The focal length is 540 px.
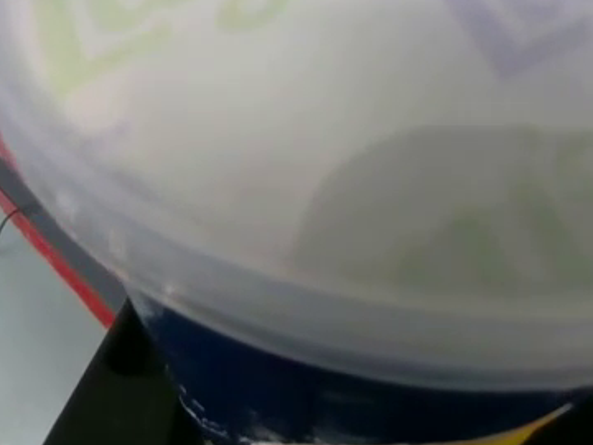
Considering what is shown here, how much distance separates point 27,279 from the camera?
4.235 ft

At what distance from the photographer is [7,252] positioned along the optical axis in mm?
1336

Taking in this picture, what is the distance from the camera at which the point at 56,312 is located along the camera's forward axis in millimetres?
1238

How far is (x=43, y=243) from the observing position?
1247mm

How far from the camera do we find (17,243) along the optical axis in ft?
4.417

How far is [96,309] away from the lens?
1181 mm

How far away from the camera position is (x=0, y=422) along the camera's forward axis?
3.673 feet
